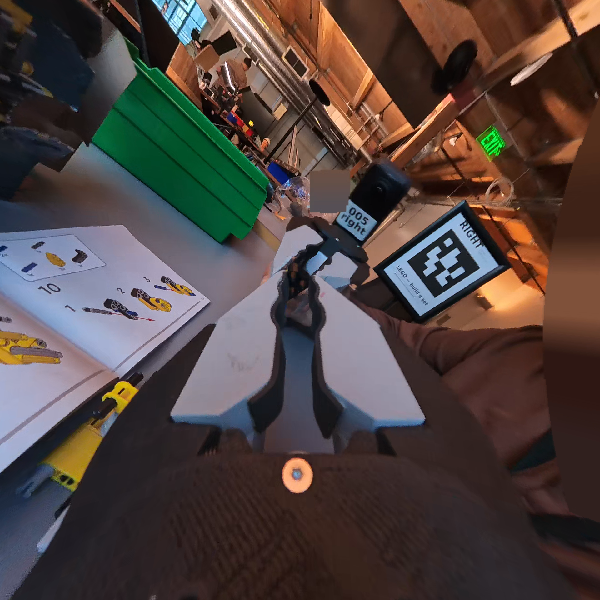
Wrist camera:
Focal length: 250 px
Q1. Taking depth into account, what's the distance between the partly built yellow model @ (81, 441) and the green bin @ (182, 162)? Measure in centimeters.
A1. 31.2 cm

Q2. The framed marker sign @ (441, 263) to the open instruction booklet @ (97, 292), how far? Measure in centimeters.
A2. 83.4 cm

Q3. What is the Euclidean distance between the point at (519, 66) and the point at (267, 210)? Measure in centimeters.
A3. 353.5 cm

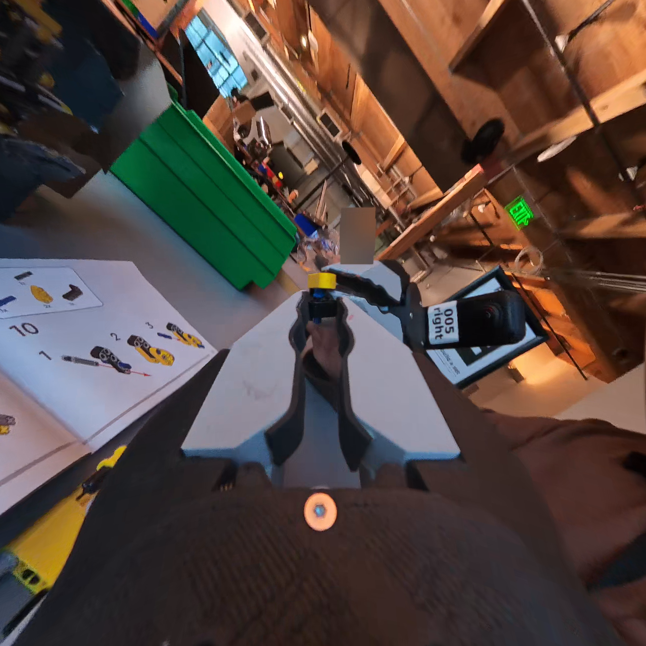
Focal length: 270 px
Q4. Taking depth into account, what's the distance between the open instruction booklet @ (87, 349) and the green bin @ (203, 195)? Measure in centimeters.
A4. 23.5 cm

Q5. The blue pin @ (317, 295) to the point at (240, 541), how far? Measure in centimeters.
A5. 10.5 cm

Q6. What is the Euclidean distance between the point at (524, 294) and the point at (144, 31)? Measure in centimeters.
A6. 641.3 cm

